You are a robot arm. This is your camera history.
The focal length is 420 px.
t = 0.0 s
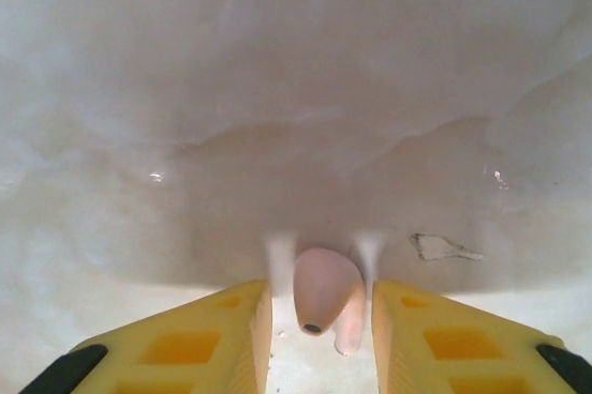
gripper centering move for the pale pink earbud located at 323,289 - Right: 0 mm, up: 7 mm.
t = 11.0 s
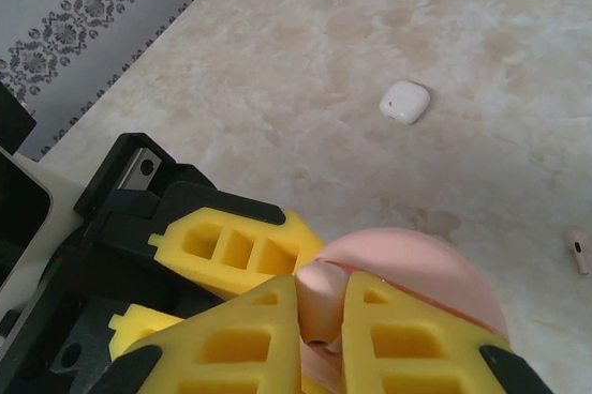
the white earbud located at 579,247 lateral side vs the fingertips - Right.
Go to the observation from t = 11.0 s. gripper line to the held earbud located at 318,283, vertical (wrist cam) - Up: 10 mm.
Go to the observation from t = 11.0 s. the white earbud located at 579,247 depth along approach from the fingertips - 182 mm.
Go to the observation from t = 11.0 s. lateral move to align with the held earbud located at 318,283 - Left: 1 mm.
